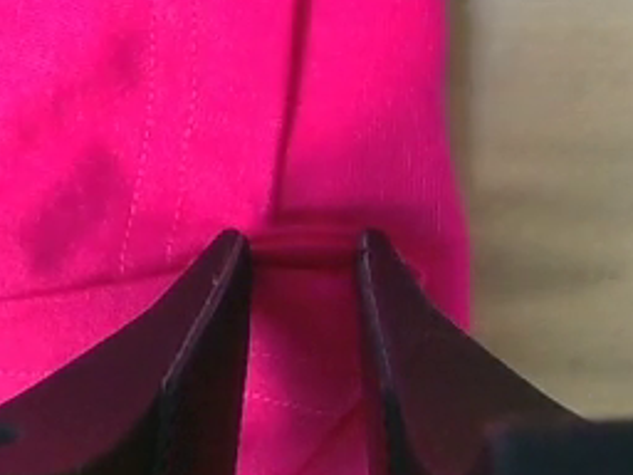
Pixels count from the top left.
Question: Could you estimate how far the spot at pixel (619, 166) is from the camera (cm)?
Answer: 14 cm

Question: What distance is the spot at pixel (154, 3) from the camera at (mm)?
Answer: 142 mm

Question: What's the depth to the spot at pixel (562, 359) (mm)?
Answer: 152 mm

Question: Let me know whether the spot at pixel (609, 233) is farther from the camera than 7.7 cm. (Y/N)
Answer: Y

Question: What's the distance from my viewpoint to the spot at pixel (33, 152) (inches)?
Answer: 6 in

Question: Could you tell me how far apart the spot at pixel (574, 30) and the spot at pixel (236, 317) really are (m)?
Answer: 0.06 m

